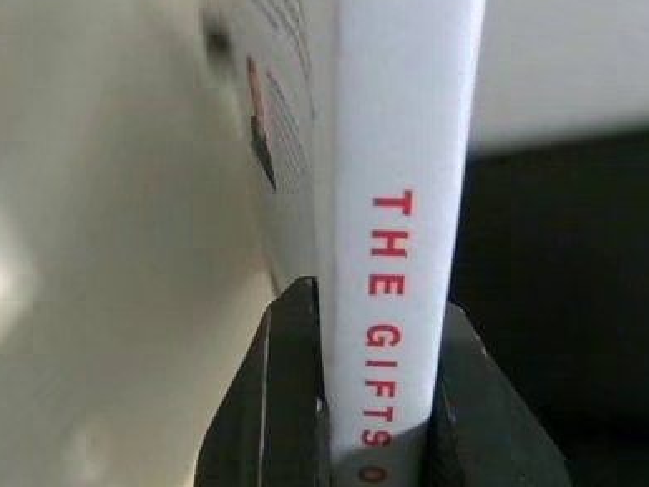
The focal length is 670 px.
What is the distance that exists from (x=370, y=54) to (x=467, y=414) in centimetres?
3.9

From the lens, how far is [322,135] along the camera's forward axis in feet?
0.20

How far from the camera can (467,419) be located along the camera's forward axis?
72 millimetres

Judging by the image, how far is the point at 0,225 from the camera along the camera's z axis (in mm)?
169

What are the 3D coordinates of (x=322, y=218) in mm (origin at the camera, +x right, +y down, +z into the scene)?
(0, -2, 65)

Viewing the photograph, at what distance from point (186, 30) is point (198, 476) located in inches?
6.88

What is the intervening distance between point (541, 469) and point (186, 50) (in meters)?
0.18

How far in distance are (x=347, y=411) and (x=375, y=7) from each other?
0.04 m

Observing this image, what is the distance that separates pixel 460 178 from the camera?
0.06m

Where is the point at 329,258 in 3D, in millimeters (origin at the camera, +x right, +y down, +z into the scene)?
(0, 1, 65)

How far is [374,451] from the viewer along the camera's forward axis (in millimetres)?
75

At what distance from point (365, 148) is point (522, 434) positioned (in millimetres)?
35

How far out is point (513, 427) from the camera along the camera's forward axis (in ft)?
0.24

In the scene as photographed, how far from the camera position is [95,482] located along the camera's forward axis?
0.19 meters

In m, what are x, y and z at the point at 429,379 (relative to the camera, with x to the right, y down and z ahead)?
(0.011, 0.014, 0.070)

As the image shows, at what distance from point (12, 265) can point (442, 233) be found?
0.465ft

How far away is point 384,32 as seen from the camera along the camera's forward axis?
0.183 feet

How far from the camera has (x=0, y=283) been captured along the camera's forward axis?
169mm
